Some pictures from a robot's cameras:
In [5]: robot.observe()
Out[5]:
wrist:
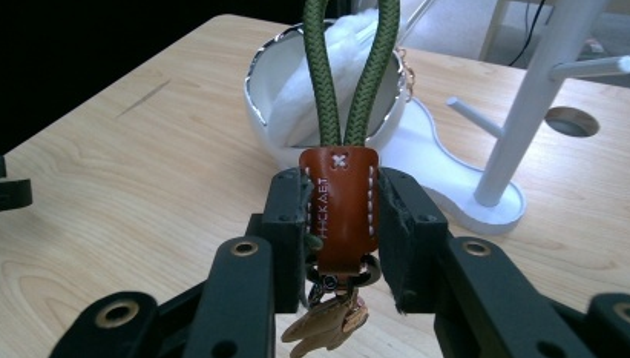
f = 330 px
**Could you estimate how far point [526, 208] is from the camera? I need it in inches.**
11.1 inches

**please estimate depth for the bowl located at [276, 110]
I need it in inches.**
8.5 inches

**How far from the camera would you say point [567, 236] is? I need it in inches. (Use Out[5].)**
10.4 inches

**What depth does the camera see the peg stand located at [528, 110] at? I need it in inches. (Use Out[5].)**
7.9 inches

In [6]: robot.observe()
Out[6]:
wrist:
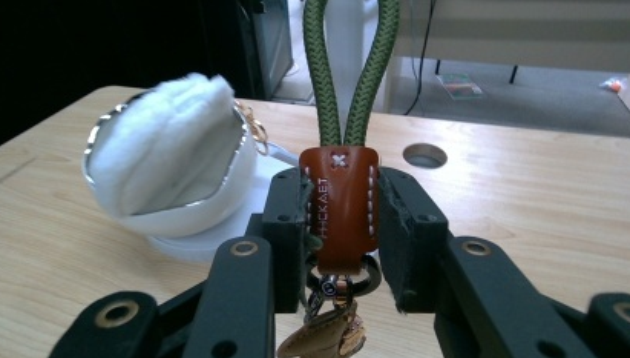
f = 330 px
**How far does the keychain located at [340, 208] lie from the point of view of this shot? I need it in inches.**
3.8 inches

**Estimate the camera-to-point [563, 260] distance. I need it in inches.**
10.7 inches

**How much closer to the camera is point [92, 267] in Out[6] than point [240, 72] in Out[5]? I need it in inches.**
6.5 inches

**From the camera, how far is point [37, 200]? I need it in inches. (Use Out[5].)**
12.9 inches

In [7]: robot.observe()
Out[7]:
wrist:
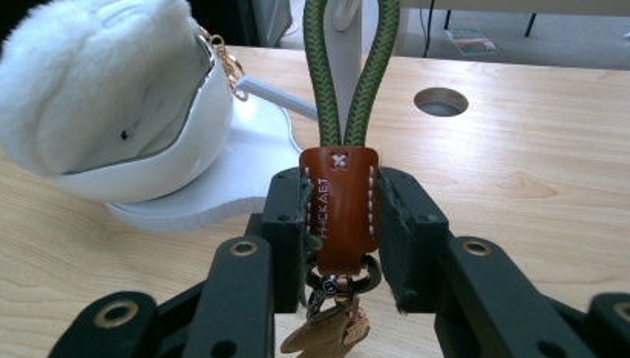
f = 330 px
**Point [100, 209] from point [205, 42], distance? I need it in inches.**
6.0 inches

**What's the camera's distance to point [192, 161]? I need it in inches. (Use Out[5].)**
13.7 inches

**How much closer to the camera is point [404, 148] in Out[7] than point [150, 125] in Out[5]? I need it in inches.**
4.6 inches

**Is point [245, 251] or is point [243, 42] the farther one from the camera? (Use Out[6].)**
point [243, 42]

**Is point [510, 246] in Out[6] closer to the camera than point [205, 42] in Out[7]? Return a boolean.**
false

